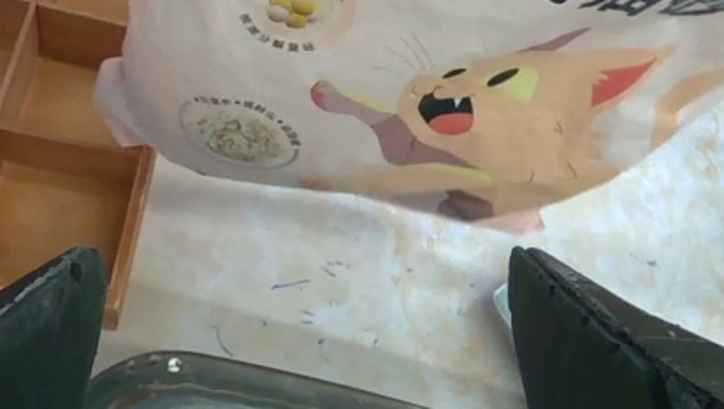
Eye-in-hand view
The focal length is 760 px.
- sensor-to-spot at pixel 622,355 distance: 4 inches
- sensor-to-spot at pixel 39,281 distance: 5 inches
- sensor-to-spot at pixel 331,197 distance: 20 inches
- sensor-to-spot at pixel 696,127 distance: 24 inches
